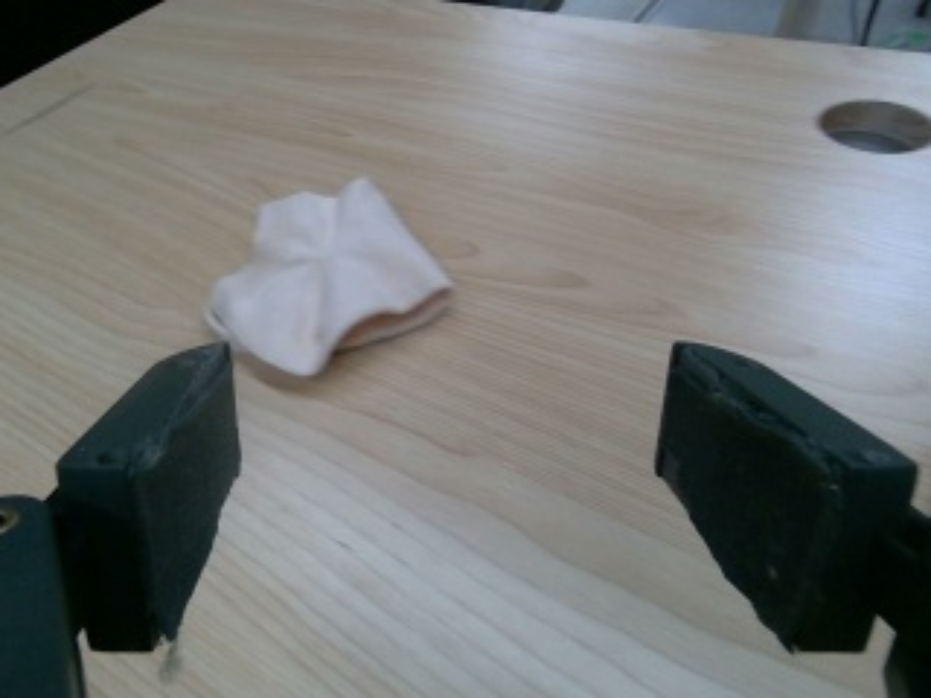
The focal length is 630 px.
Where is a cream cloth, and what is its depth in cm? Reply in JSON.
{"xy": [341, 283], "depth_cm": 25.8}
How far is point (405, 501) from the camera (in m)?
0.20
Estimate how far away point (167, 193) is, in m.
0.35
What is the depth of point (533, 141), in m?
0.33
